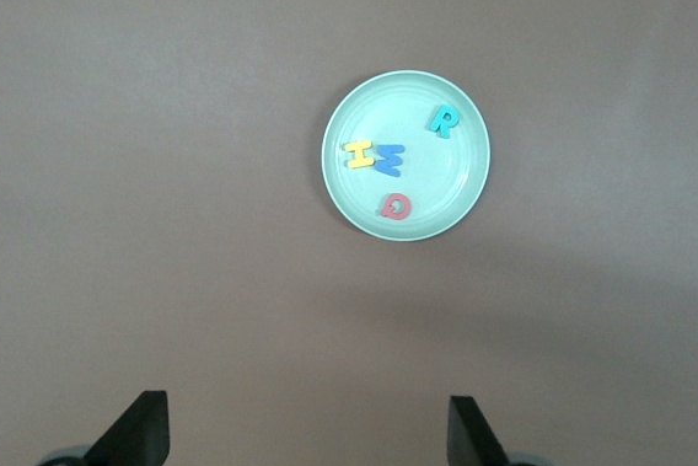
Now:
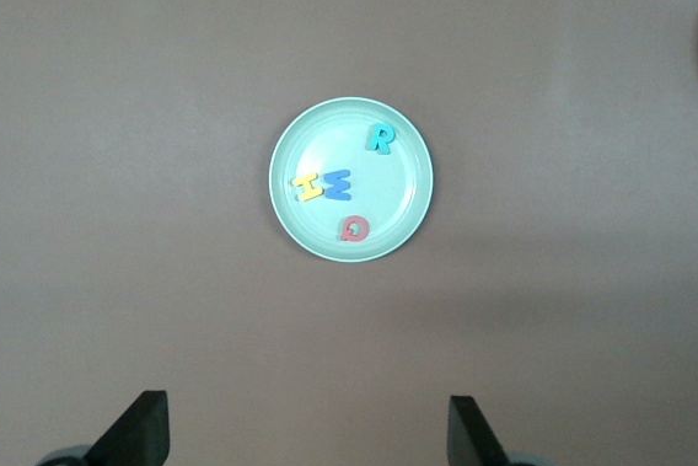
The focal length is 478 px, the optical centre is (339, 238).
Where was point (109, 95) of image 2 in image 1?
[171, 13]
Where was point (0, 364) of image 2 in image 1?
[1, 272]
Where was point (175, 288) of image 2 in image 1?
[200, 230]
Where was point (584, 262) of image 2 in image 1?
[609, 284]
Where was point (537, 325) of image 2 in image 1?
[550, 336]
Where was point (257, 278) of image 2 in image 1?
[287, 236]
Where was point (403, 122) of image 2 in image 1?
[471, 109]
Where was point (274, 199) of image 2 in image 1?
[324, 160]
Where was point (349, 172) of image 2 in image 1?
[404, 149]
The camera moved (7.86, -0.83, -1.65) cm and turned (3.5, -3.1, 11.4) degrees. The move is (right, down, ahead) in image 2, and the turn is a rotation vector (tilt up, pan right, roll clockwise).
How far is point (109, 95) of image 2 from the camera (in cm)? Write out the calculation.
Same point in image 1: (171, 13)
Lens distortion: small
Corrected for the turn = (171, 13) rotated by (-3.5, 3.1, -11.4) degrees = (167, 85)
Shift in x = 167 - 109 = 58 px
Pixels from centre = 167 - 339 = -172 px
Depth = (focal length · move right - pixels from centre · move ahead) / shift = (478 · 7.86 - (-172) · (-1.65)) / 58 = (3757.08 - 283.8) / 58 = 3473.28 / 58 = 59.9 cm
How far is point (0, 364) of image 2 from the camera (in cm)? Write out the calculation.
Same point in image 1: (1, 272)
Lens distortion: small
Corrected for the turn = (1, 272) rotated by (-3.5, 3.1, -11.4) degrees = (51, 362)
Shift in x = 51 - 0 = 51 px
Pixels from centre = 51 - 339 = -288 px
Depth = (focal length · move right - pixels from centre · move ahead) / shift = (478 · 7.86 - (-288) · (-1.65)) / 51 = (3757.08 - 475.2) / 51 = 3281.88 / 51 = 64.4 cm
